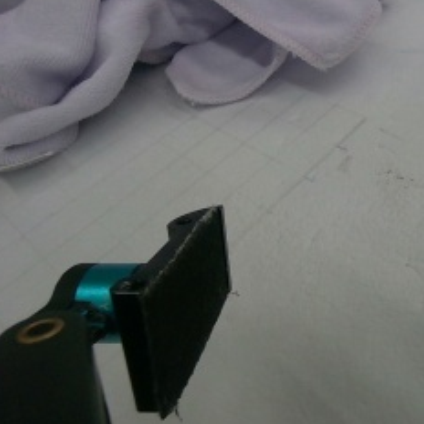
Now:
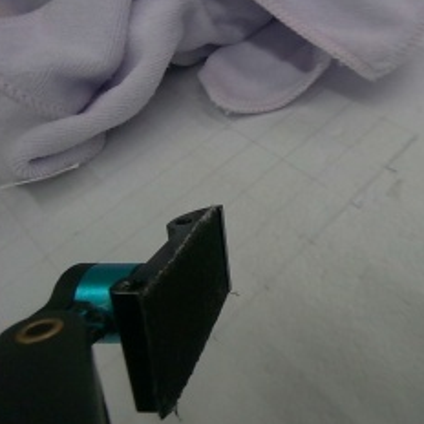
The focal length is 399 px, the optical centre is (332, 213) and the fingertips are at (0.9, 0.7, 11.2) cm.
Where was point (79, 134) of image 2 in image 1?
[53, 123]
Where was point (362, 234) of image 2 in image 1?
[315, 203]
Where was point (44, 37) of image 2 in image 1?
[18, 34]
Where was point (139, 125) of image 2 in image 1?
[110, 117]
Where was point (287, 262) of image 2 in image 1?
[247, 229]
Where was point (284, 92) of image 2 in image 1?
[245, 84]
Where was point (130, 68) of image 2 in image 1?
[100, 63]
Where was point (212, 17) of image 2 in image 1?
[177, 17]
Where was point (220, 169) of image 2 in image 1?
[186, 153]
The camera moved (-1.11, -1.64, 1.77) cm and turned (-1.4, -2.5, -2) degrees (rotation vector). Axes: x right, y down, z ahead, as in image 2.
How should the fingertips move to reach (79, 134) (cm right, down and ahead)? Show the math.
Match in image 1: (53, 123)
Lens distortion: small
Corrected for the turn = (53, 123) rotated by (1.4, 2.5, 2) degrees = (80, 106)
Shift in y = 106 - 134 = -28 px
Pixels from centre = 106 - 213 = -107 px
Depth = (focal length * move down - pixels from centre * move ahead) / shift = (399 * (-1.64) - (-107) * 1.77) / (-28) = (-654.36 - (-189.39)) / (-28) = -464.97 / (-28) = 16.6 cm
Right of the camera = (x - centre x) * depth / focal length = (79 - 332) * 16.6 / 399 = -10.5 cm
Down from the camera = (y - centre y) * depth / focal length = (134 - 213) * 16.6 / 399 = -3.3 cm
Offset = (right, down, depth) - fingertips = (-10.5, -3.3, 16.6) - (0.9, 0.7, 11.2) = (-11.4, -4.0, 5.4) cm
Is that point where the fingertips would close? no
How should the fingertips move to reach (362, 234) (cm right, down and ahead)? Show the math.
Match in image 1: (315, 203)
Lens distortion: small
Corrected for the turn = (315, 203) rotated by (1.4, 2.5, 2) degrees = (333, 193)
Shift in y = 193 - 234 = -41 px
Pixels from centre = 193 - 213 = -20 px
Depth = (focal length * move down - pixels from centre * move ahead) / shift = (399 * (-1.64) - (-20) * 1.77) / (-41) = (-654.36 - (-35.4)) / (-41) = -618.96 / (-41) = 15.1 cm
Right of the camera = (x - centre x) * depth / focal length = (362 - 332) * 15.1 / 399 = 1.1 cm
Down from the camera = (y - centre y) * depth / focal length = (234 - 213) * 15.1 / 399 = 0.8 cm
Offset = (right, down, depth) - fingertips = (1.1, 0.8, 15.1) - (0.9, 0.7, 11.2) = (0.2, 0.1, 3.9) cm
Is that point where the fingertips would close? no
